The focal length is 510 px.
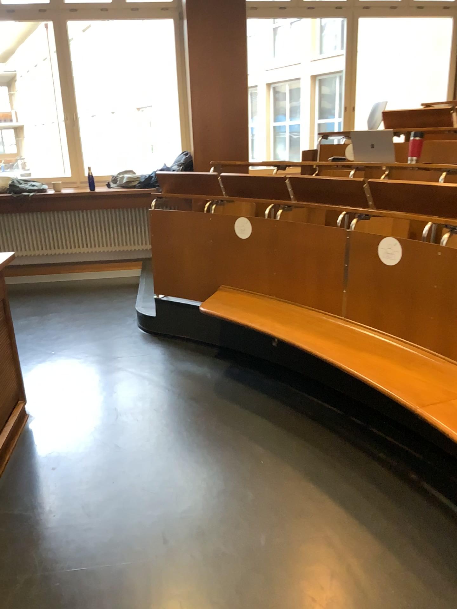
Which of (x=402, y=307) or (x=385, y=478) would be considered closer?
(x=385, y=478)

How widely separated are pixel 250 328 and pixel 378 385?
118 centimetres

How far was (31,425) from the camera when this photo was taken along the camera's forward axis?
2764 mm

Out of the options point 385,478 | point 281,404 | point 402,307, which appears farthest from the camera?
point 281,404

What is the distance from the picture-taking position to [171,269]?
12.5 feet

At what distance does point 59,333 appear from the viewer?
4113mm

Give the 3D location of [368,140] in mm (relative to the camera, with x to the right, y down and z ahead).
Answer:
(972, -1083, 3484)

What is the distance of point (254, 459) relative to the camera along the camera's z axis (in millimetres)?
2455

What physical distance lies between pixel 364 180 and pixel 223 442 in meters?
1.59

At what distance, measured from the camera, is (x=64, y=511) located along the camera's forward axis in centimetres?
214

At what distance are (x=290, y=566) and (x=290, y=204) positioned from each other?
6.46 ft

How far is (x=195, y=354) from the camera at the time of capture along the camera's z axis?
363 cm

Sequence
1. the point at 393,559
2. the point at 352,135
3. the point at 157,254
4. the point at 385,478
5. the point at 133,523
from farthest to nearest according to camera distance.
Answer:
the point at 157,254 → the point at 352,135 → the point at 385,478 → the point at 133,523 → the point at 393,559

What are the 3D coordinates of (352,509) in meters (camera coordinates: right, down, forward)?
(0.52, 0.88, 2.11)

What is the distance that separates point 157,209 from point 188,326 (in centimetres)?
91

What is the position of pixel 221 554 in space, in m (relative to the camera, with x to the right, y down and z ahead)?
(-0.02, 0.96, 1.90)

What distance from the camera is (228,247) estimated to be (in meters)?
3.43

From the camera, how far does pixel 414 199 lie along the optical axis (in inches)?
98.3

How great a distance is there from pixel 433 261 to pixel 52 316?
11.0ft

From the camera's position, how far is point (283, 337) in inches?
107

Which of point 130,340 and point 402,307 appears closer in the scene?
point 402,307

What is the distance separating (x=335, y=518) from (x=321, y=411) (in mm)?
814

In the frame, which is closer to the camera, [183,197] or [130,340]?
[183,197]
